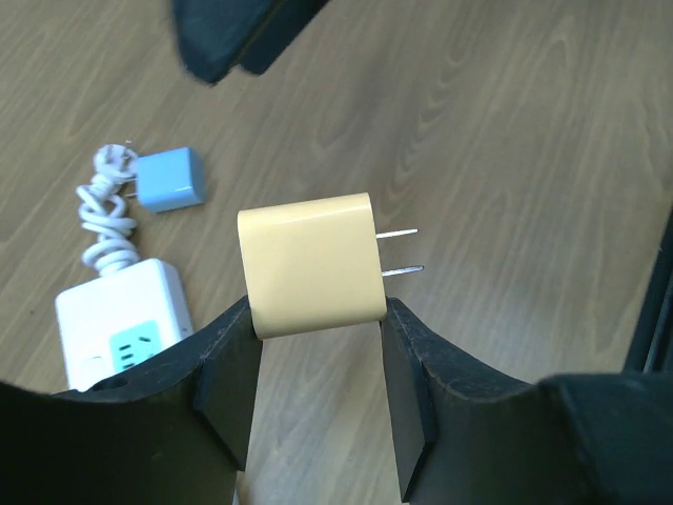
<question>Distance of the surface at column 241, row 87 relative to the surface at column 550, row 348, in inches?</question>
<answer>12.5 inches</answer>
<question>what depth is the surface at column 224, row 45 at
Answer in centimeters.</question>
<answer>10.8 centimeters</answer>
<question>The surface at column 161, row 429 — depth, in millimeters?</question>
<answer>63 millimeters</answer>
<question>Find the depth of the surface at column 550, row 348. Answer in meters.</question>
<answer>0.274 meters</answer>
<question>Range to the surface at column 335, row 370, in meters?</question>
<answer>0.282 meters</answer>
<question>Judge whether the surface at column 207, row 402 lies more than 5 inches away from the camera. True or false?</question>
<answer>false</answer>
